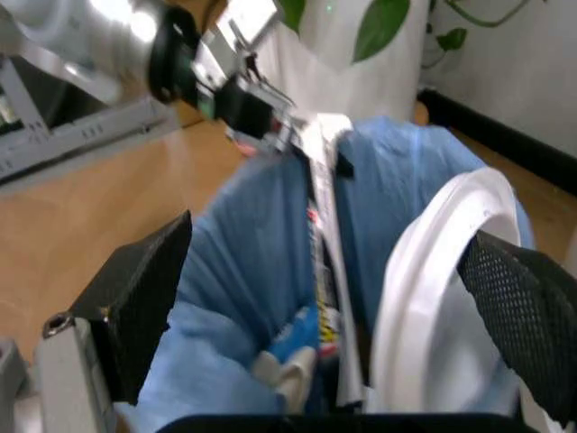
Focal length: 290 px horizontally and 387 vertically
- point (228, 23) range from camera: 25.1 cm.
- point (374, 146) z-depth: 25.9 cm.
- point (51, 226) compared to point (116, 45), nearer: Point (116, 45).
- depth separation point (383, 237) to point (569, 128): 39.7 cm.
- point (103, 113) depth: 126.3 cm.
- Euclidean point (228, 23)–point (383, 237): 19.9 cm.
